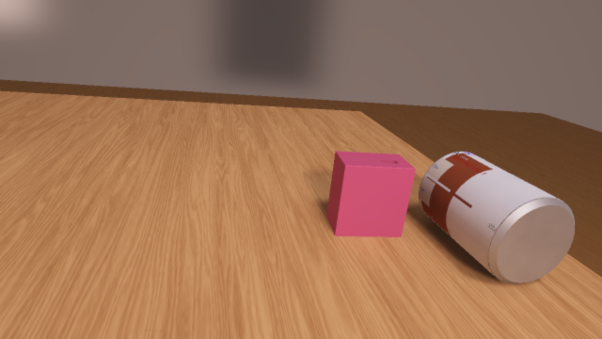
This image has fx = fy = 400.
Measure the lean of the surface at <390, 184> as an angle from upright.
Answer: 0 deg
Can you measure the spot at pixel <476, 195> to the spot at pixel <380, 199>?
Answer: 76 mm
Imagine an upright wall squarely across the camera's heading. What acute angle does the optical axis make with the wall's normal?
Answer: 21 deg
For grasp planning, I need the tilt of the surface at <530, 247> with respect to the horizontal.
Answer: 90 deg
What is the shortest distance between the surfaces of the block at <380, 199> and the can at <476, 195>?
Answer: 23 mm
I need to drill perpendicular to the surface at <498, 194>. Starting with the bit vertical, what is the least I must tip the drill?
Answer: 37 deg
